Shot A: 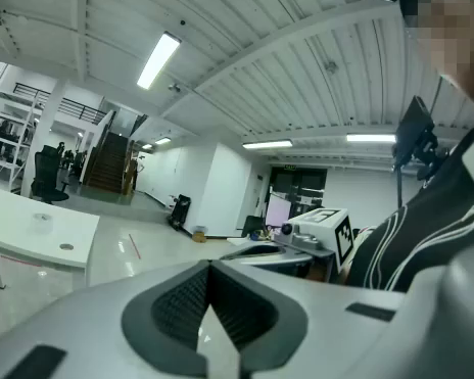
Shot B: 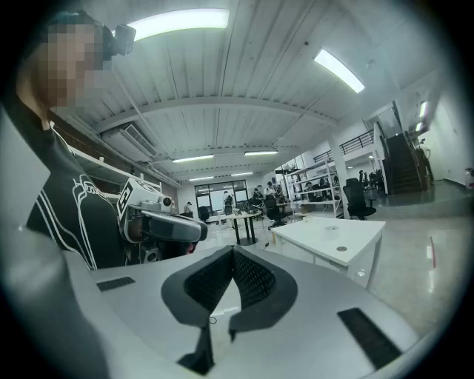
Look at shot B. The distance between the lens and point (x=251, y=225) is 2.52 m.
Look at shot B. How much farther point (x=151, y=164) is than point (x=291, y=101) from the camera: 1.04 m.
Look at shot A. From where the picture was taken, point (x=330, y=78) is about 1.49 m away.
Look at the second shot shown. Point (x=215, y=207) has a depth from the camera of 4.82 m.
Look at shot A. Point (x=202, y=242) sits 3.11 m from the camera.
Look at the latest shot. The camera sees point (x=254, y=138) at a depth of 3.00 m.
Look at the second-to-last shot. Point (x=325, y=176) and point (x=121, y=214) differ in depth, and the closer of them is point (x=121, y=214).
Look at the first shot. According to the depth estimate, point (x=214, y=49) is 1.40 m from the camera.
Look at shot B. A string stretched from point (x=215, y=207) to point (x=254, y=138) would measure 3.19 m.
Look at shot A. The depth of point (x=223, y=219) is 3.65 m.
